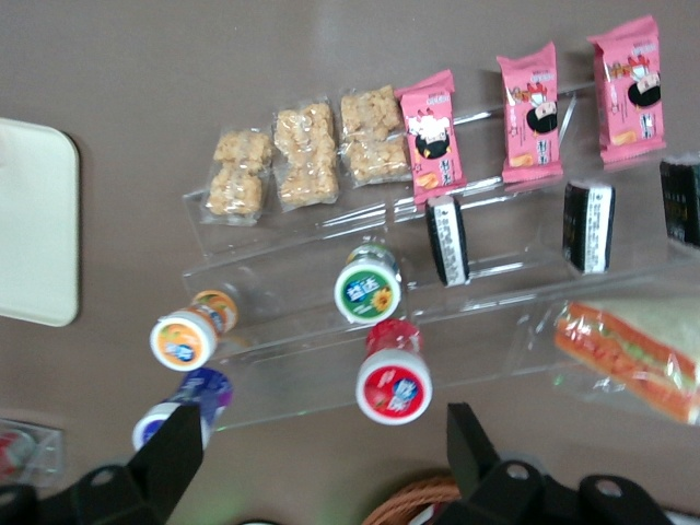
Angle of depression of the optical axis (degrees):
75
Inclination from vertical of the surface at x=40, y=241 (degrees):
89
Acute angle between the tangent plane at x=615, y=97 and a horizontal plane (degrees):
5
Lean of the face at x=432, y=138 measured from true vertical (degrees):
90
